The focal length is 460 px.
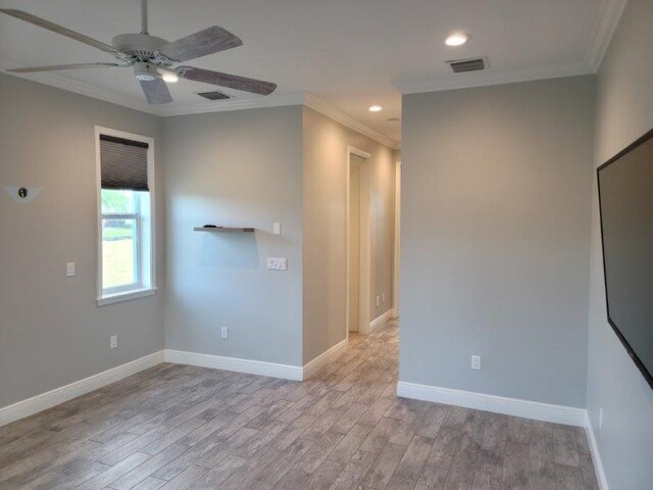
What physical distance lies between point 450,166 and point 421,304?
1161mm

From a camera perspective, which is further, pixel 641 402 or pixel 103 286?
pixel 103 286

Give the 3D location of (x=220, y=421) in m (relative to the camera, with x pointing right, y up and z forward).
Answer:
(-0.80, -1.34, 3.51)

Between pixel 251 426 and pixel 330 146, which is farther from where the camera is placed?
pixel 330 146

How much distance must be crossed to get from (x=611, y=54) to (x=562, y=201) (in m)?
1.09

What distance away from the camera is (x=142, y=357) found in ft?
15.3

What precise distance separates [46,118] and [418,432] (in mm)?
3734

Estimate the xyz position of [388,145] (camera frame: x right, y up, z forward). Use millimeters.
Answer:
(873, 1407, 6539)

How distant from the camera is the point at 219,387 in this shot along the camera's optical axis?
420 centimetres

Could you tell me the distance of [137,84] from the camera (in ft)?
12.7

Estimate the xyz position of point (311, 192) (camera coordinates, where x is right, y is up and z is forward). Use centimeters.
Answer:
(-14, 50, 441)

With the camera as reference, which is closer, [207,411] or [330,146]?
[207,411]

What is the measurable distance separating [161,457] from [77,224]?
210 centimetres

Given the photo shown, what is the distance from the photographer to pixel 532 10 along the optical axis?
2467 mm

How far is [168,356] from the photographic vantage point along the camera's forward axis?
193 inches

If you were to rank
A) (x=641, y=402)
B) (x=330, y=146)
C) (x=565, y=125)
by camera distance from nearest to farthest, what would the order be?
(x=641, y=402)
(x=565, y=125)
(x=330, y=146)

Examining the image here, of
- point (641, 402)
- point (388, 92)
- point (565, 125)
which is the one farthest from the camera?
point (388, 92)

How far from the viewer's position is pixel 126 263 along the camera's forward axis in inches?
180

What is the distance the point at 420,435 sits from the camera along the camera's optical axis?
3287mm

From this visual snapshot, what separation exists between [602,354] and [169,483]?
266 centimetres

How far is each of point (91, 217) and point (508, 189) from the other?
3.50 meters

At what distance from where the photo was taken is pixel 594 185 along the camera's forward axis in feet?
10.7

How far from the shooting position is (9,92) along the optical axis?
339 cm
